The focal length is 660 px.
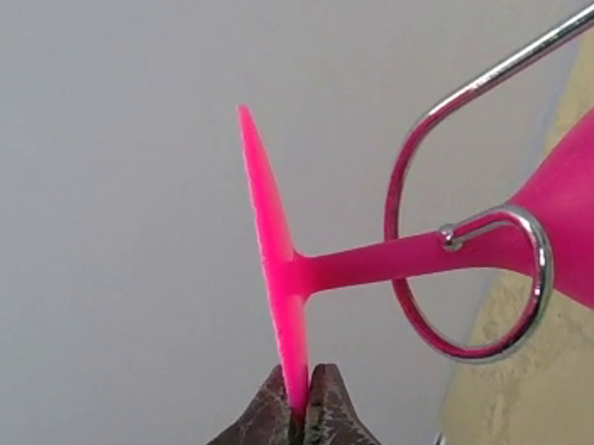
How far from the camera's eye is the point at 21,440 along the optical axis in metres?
0.546

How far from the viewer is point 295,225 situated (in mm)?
538

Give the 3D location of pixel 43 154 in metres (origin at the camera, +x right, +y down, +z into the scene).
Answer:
(-0.167, -0.044, 0.450)

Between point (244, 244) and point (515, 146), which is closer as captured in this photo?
point (244, 244)

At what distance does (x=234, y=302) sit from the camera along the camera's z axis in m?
0.554

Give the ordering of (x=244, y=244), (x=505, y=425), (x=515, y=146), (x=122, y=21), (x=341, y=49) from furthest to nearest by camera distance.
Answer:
(x=505, y=425) → (x=515, y=146) → (x=244, y=244) → (x=341, y=49) → (x=122, y=21)

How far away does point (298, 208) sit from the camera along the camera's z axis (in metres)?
0.532

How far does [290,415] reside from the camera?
107 millimetres

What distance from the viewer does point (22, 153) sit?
44.5cm

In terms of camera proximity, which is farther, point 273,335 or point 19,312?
point 273,335

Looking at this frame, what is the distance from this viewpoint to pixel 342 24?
0.473 metres

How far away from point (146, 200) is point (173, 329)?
119 millimetres

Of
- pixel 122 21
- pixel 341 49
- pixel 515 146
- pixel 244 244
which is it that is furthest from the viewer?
pixel 515 146

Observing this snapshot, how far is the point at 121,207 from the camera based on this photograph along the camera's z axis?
0.483 meters

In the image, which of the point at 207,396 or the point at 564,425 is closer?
the point at 564,425

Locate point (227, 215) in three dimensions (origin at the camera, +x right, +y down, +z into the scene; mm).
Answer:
(-53, -4, 514)

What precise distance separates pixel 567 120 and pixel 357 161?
0.181 meters

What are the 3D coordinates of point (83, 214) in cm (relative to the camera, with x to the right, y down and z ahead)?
(-15.0, -0.5, 47.7)

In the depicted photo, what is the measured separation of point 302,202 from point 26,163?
0.201 metres

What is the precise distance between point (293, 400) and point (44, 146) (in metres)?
0.380

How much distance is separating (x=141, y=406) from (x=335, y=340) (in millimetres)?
183

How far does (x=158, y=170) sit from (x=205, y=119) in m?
0.049

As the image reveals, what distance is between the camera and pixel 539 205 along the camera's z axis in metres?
0.135
